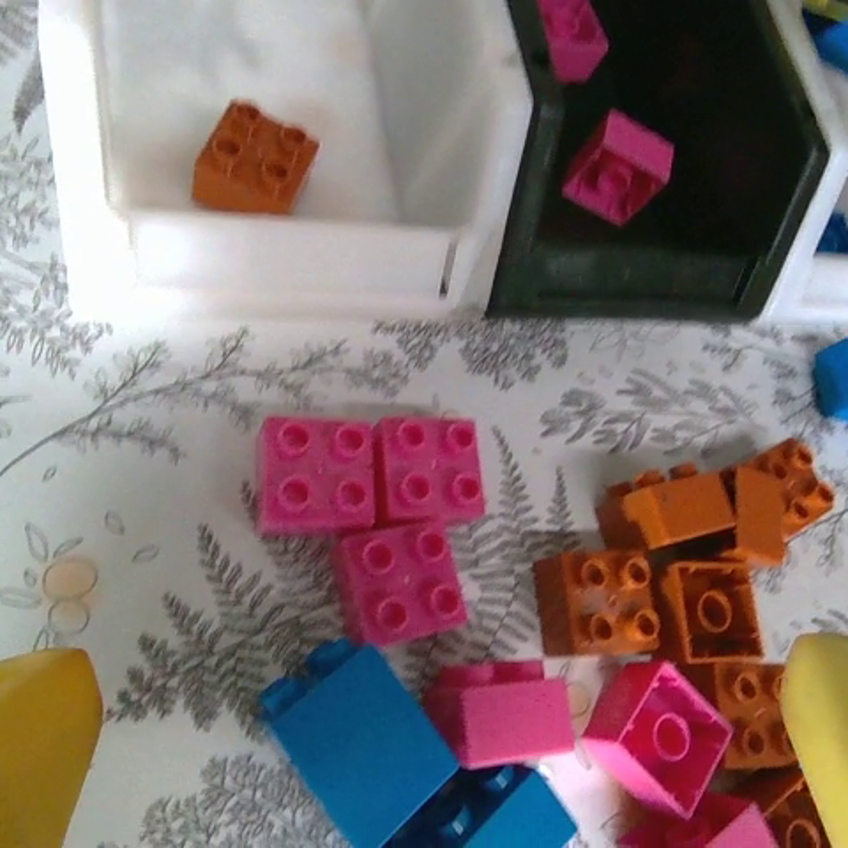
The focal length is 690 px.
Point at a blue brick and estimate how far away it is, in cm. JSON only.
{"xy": [363, 746], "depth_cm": 16.5}
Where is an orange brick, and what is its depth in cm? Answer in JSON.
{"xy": [594, 596], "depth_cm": 21.4}
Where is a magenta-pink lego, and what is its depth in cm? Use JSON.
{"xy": [654, 734], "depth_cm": 20.3}
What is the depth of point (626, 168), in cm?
27.4
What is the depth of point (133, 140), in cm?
22.9
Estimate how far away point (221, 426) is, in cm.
21.0
